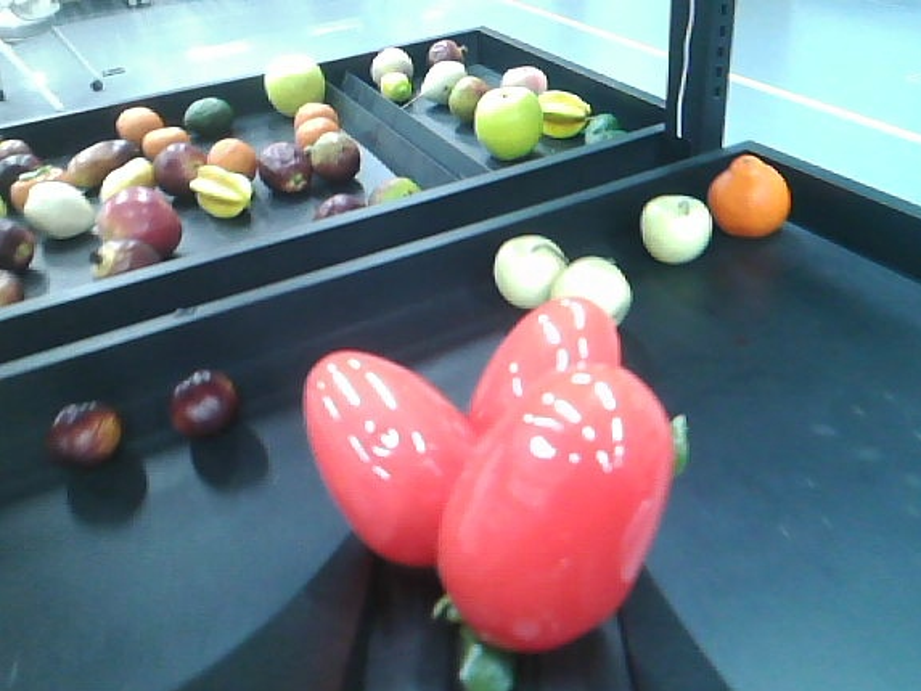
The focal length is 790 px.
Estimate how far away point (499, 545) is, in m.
0.09
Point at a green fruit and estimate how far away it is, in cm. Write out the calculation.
Pixel: (211, 116)
Opposite edges: (184, 117), (233, 117)
Span in pixels = 233 - 184 = 49 px
Physical span ≈ 8.5 cm
Distance = focal length · physical span / span in pixels = 790 · 8.5 / 49 = 137.0 cm
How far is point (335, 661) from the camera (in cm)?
8.3
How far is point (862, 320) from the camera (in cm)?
83.1
